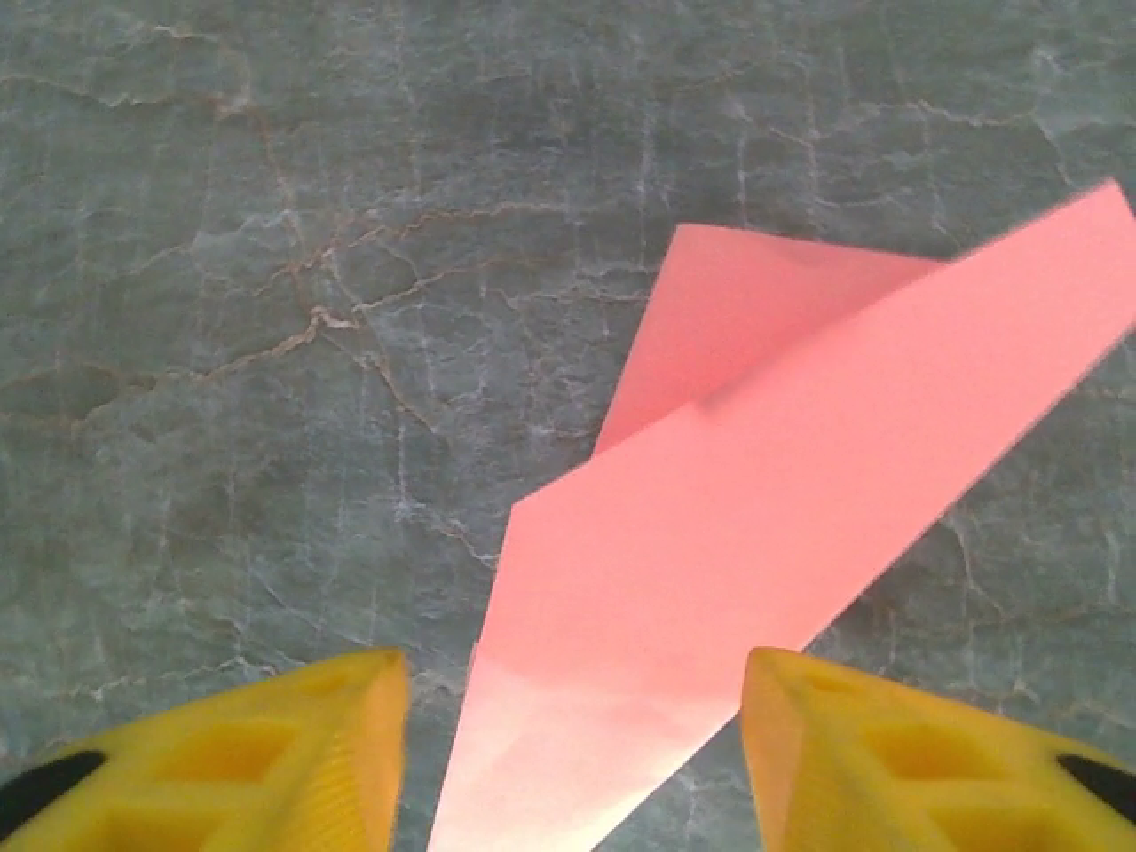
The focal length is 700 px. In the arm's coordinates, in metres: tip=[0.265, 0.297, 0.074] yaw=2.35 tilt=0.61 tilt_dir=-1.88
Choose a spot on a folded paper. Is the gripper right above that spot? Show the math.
Folded paper: at (764, 568)
Where the gripper would land: (646, 617)
Offset right in the image ≈ 0.022 m
Offset up in the image ≈ 0.011 m
Image right, in the arm's axes = (cos(yaw), sin(yaw)) = (cos(2.35), sin(2.35)) = (-0.703, 0.711)
Image up, in the arm's axes = (-sin(yaw), cos(yaw)) = (-0.711, -0.703)
Move = offset right × image right + offset up × image up = 0.022 × (-0.703, 0.711) + 0.011 × (-0.711, -0.703) = (-0.023, 0.008) m
New position = tip + move = (0.265, 0.297) + (-0.023, 0.008) = (0.242, 0.305) m
Distance to move = √((-0.023)² + 0.008²) = 0.024 m
Lined up (within 0.02 m)? 0.024 ≥ 0.02, so no
